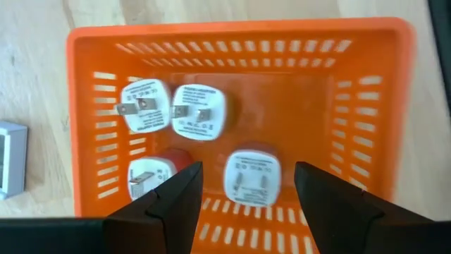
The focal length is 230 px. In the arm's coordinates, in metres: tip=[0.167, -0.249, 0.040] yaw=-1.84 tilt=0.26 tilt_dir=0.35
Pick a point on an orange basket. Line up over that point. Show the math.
Orange basket: pixel (366, 106)
Where the gripper would land: (249, 163)
Error right in the image: about 0.053 m
Error up in the image: about 0.029 m
Image right, in the arm's axes = (cos(yaw), sin(yaw)) = (cos(-1.84), sin(-1.84)) = (-0.266, -0.964)
Image up, in the arm's axes = (-sin(yaw), cos(yaw)) = (0.964, -0.266)
Move = error right * image right + error up * image up = 0.053 * (-0.266, -0.964) + 0.029 * (0.964, -0.266) = (0.014, -0.059) m
Goal = tip + move = (0.167, -0.249) + (0.014, -0.059) = (0.181, -0.308) m
Length of the move = sqrt(0.014^2 + (-0.059)^2) = 0.061 m
Already lined up (within 0.02 m)? 0.061 >= 0.02, so no
